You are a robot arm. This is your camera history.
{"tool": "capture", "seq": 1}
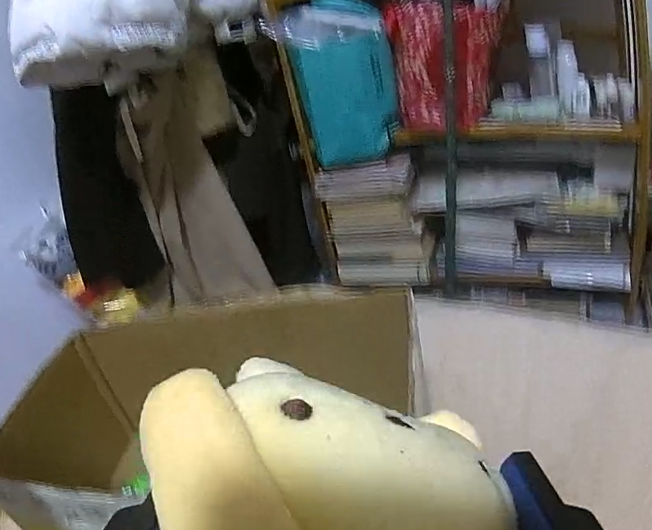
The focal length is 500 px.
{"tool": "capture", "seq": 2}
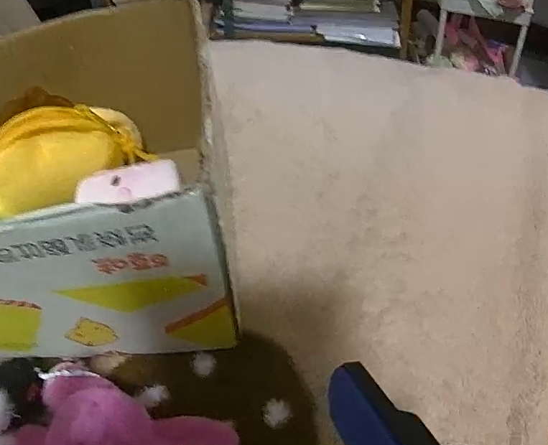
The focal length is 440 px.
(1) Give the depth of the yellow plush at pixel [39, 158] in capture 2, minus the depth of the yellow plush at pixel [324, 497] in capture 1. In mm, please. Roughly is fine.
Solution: 124
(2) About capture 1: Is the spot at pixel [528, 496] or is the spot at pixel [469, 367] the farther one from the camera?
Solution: spot at pixel [469, 367]
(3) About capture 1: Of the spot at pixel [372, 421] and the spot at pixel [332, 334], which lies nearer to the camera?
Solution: spot at pixel [372, 421]
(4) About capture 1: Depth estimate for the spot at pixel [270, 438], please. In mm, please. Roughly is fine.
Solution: 82
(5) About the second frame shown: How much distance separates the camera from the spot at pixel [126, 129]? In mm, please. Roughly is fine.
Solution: 228
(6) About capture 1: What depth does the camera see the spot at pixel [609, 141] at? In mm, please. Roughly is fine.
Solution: 849
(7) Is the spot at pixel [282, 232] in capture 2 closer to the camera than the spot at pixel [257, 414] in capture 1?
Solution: No
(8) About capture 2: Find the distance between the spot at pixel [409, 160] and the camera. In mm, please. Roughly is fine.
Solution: 279
